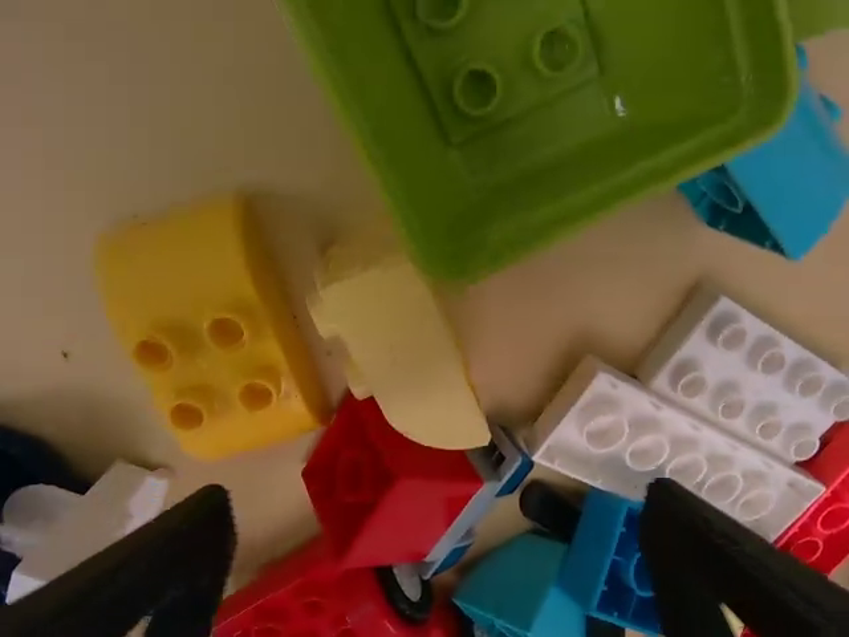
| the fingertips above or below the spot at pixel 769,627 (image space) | above |
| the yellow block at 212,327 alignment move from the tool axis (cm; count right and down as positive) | (-5.2, -2.0) |
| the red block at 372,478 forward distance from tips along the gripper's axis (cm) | 3.4 |
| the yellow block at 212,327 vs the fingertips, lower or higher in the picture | higher |
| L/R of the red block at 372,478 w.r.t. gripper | left |
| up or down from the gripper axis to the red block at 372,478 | down |
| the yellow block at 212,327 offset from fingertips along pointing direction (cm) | 3.6 |
